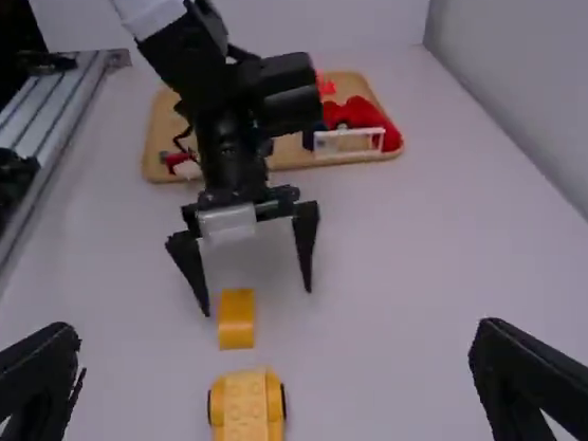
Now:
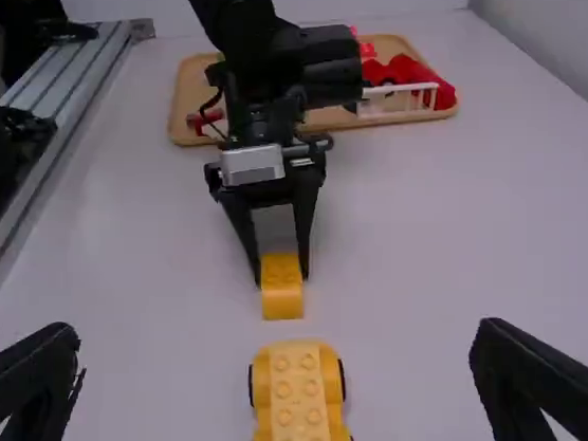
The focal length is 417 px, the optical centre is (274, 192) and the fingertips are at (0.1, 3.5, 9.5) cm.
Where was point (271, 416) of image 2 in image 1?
[224, 434]
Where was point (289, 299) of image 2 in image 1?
[242, 331]
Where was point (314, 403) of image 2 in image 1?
[258, 423]
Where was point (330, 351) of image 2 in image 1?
[274, 379]
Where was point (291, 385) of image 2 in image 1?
[241, 408]
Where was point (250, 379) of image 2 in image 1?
[208, 402]
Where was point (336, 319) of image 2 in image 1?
[283, 348]
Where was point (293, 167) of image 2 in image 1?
[261, 211]
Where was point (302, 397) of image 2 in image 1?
[249, 418]
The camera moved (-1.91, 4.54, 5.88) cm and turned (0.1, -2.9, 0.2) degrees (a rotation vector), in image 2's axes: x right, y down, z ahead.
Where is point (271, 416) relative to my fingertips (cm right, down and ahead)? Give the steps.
Match in image 1: (224, 434)
Lens distortion: small
With the camera's turn undone = (224, 434) rotated by (-0.1, 2.9, -0.2) degrees = (246, 434)
Disparity in x = 246 - 271 = -25 px
Pixels from centre = 246 - 274 = -28 px
Depth = (focal length * move right - pixels from centre * move ahead) / disparity = (417 * (-1.91) - (-28) * 5.88) / (-25) = (-796.47 - (-164.64)) / (-25) = -631.83 / (-25) = 25.3 cm
Right of the camera ≈ -0.2 cm
Down from the camera ≈ 13.8 cm
From the fingertips = (right, down, depth) - fingertips = (-0.2, 13.8, 25.3) - (0.1, 3.5, 9.5) = (-0.3, 10.3, 15.8) cm
Would closing now pinch that exact spot? no
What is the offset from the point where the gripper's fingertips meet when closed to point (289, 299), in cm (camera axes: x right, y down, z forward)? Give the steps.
Match in image 1: (242, 331)
Lens distortion: small
With the camera's turn undone = (242, 331) rotated by (-0.1, 2.9, -0.2) degrees = (264, 332)
Disparity in y = 332 - 299 = 33 px
Pixels from centre = 332 - 192 = 140 px
Depth = (focal length * move down - pixels from centre * move ahead) / disparity = (417 * 4.54 - 140 * 5.88) / 33 = (1893.18 - 823.2) / 33 = 1069.98 / 33 = 32.4 cm
Right of the camera = (x - centre x) * depth / focal length = (289 - 274) * 32.4 / 417 = 1.2 cm
Down from the camera = (y - centre y) * depth / focal length = (299 - 192) * 32.4 / 417 = 8.3 cm
From the fingertips = (right, down, depth) - fingertips = (1.2, 8.3, 32.4) - (0.1, 3.5, 9.5) = (1.1, 4.8, 22.9) cm
Would closing now pinch that exact spot? no
